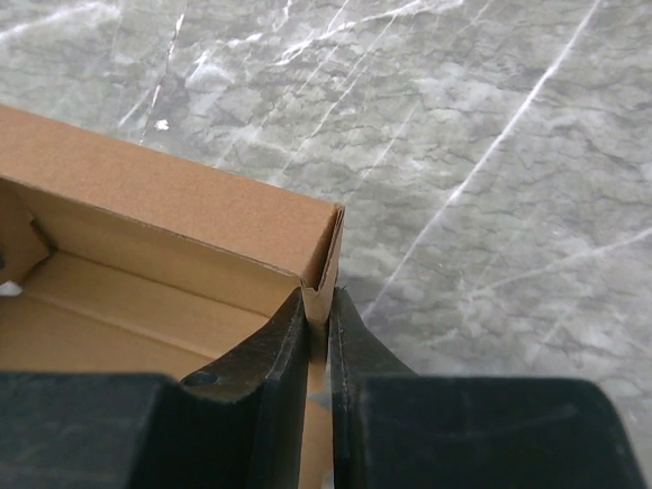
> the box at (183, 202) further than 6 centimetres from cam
Yes
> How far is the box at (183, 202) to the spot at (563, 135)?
18.7 centimetres
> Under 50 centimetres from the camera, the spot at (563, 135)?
Yes
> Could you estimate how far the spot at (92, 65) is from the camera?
23.4 centimetres
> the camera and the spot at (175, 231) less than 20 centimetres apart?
Yes
